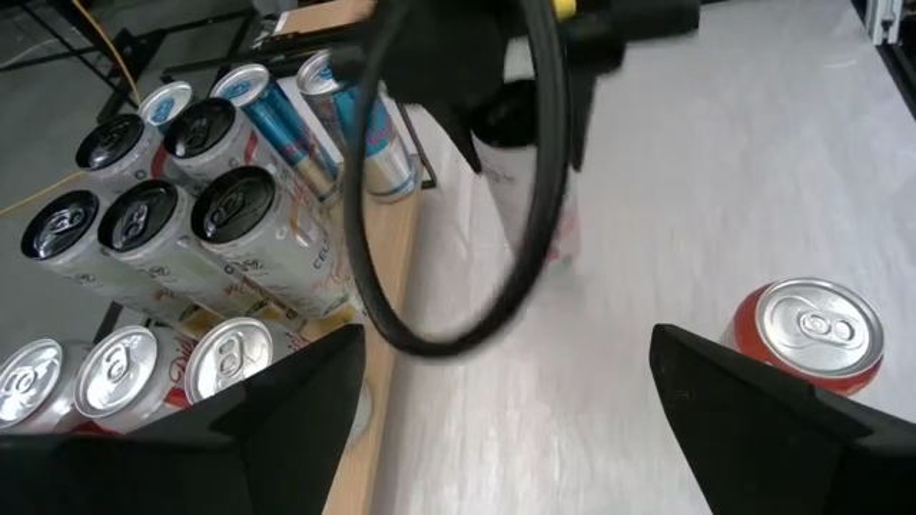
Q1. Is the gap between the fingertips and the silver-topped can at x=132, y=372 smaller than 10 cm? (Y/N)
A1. N

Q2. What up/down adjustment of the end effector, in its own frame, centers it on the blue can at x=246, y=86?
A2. Up: 6.2 cm

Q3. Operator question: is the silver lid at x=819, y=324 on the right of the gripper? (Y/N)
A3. Y

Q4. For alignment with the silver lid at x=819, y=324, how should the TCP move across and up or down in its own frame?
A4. Right: 16.8 cm and down: 5.2 cm

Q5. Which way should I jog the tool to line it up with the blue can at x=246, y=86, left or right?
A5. Left

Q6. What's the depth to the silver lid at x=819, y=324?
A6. 22.9 cm

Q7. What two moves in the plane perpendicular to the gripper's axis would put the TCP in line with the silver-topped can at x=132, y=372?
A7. Left: 20.2 cm and down: 9.6 cm

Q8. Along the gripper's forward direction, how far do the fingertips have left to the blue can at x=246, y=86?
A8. 28.3 cm

